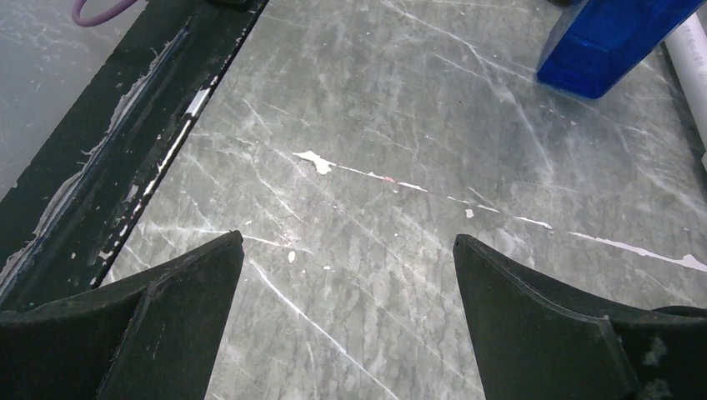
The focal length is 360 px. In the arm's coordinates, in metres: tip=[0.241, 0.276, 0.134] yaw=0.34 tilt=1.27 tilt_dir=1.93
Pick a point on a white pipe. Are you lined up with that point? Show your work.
White pipe: pixel (685, 42)
Where the gripper would land, going straight down: (359, 291)
Error right in the picture ≈ 0.281 m
Error up in the picture ≈ 0.205 m
Picture right, in the arm's axes = (cos(yaw), sin(yaw)) = (cos(0.34), sin(0.34)) = (0.943, 0.333)
Picture up, in the arm's axes = (-sin(yaw), cos(yaw)) = (-0.333, 0.943)
Move = error right × picture right + error up × picture up = 0.281 × (0.943, 0.333) + 0.205 × (-0.333, 0.943) = (0.197, 0.287) m
New position = tip + move = (0.241, 0.276) + (0.197, 0.287) = (0.438, 0.563) m
Distance to move = √(0.197² + 0.287²) = 0.348 m
Lined up (within 0.02 m)? 0.348 ≥ 0.02, so no
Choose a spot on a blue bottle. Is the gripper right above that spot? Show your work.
Blue bottle: pixel (607, 32)
Where the gripper would land, going straight down: (359, 291)
Error right in the picture ≈ 0.183 m
Error up in the picture ≈ 0.173 m
Picture right, in the arm's axes = (cos(yaw), sin(yaw)) = (cos(0.34), sin(0.34)) = (0.943, 0.333)
Picture up, in the arm's axes = (-sin(yaw), cos(yaw)) = (-0.333, 0.943)
Move = error right × picture right + error up × picture up = 0.183 × (0.943, 0.333) + 0.173 × (-0.333, 0.943) = (0.115, 0.224) m
New position = tip + move = (0.241, 0.276) + (0.115, 0.224) = (0.356, 0.500) m
Distance to move = √(0.115² + 0.224²) = 0.252 m
Lined up (within 0.02 m)? 0.252 ≥ 0.02, so no
